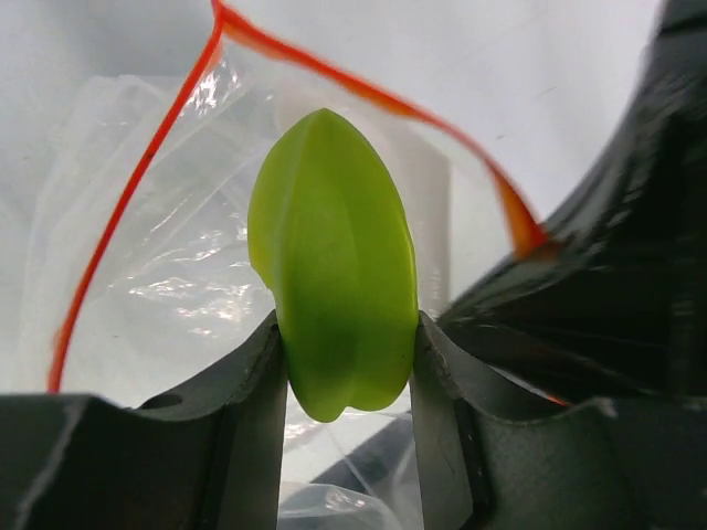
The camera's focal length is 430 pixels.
What's the camera's distance to pixel (156, 299)?
1: 27.2 cm 2: 17.5 cm
Answer: 1
Is the distance from the camera to pixel (381, 142) greater than the distance to pixel (202, 414)?
1: Yes 2: No
Answer: 1
When you look at this picture and think about how far things are from the camera, which would you say is nearer, pixel (87, 240) or pixel (442, 428)?
1: pixel (87, 240) 2: pixel (442, 428)
Answer: 2
Given pixel (170, 293) and pixel (378, 278), return the one closer to the camera.
1: pixel (378, 278) 2: pixel (170, 293)
Answer: 1
Pixel (381, 142) to pixel (202, 414), how far?
1: 57.2 cm 2: 12.4 cm 3: 123.2 cm 4: 26.6 cm
Answer: 4
how far is it pixel (87, 240) to pixel (378, 278)
1: 21.1 cm 2: 13.7 cm
Answer: 1
Measure how far pixel (442, 428) and pixel (156, 299) are from each other.
1: 22.7 cm 2: 43.2 cm 3: 82.2 cm
Answer: 1
